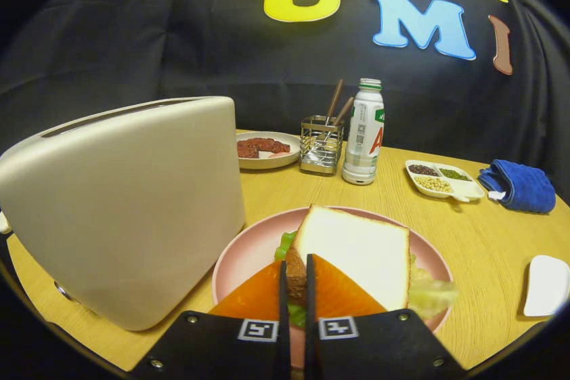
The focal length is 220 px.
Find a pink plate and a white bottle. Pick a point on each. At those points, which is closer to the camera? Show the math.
Pink plate: at (244, 253), depth: about 20.0 cm
White bottle: at (364, 135), depth: about 34.5 cm
Depths: 20.0 < 34.5
Answer: pink plate
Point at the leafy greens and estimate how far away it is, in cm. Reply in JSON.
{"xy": [432, 295], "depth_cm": 12.8}
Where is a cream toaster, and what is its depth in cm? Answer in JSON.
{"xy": [130, 206], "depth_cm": 9.5}
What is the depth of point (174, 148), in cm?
12.4
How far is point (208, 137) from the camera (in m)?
0.158
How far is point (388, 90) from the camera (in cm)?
60.1
